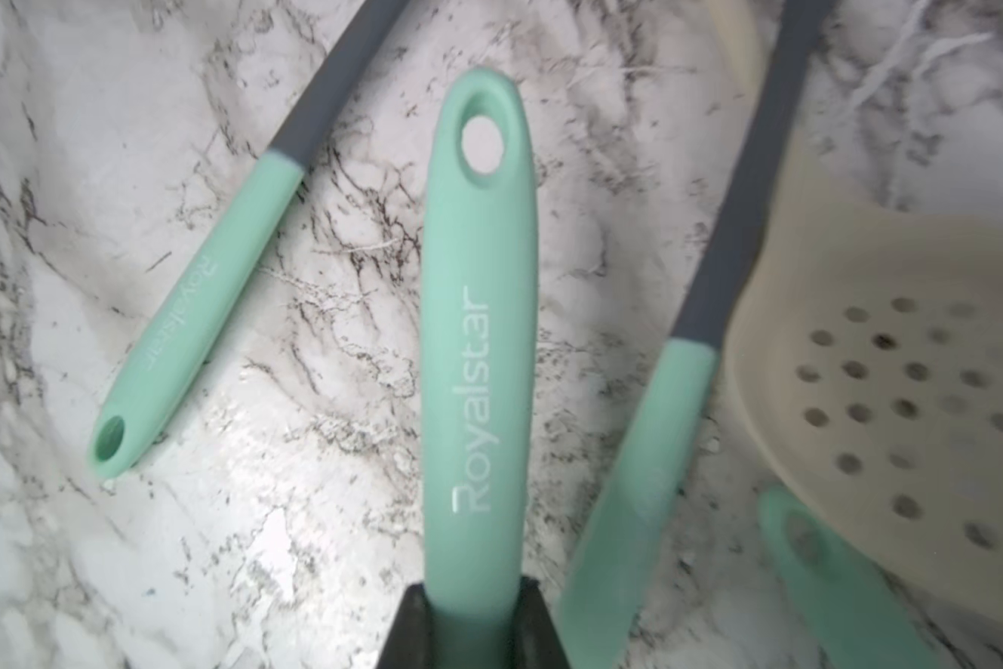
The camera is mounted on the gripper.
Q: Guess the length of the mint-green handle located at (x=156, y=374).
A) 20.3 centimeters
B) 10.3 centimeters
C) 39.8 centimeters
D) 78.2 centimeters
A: B
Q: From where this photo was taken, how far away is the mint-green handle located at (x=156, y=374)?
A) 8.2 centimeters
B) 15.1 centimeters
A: B
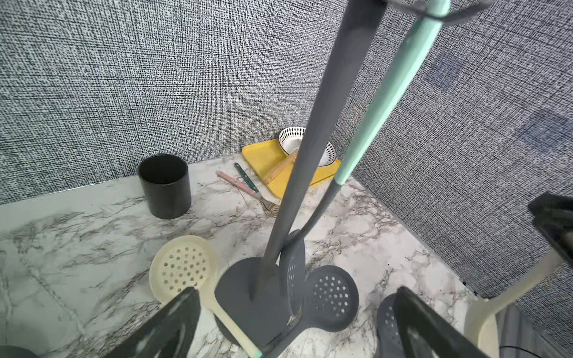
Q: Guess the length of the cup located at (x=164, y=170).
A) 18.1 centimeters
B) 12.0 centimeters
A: B
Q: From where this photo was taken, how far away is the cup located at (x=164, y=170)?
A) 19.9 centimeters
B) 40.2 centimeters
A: B
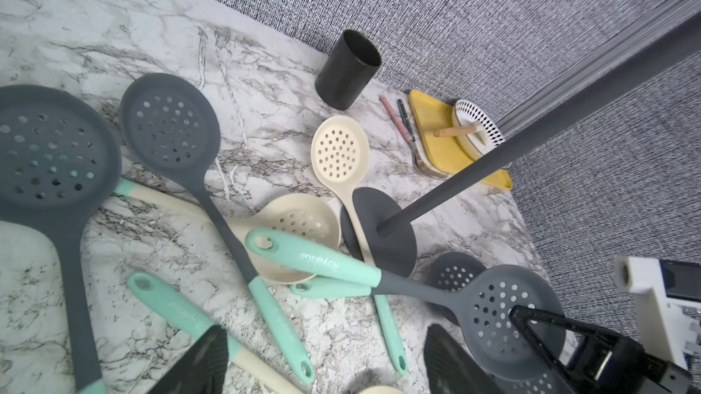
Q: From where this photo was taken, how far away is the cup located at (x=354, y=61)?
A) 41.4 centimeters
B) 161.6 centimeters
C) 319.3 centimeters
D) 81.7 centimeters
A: A
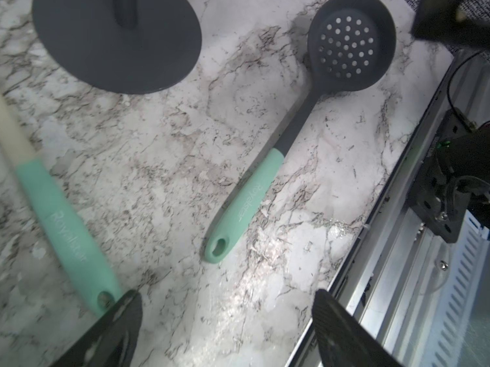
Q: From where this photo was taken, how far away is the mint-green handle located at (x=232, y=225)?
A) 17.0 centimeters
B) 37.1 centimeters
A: A
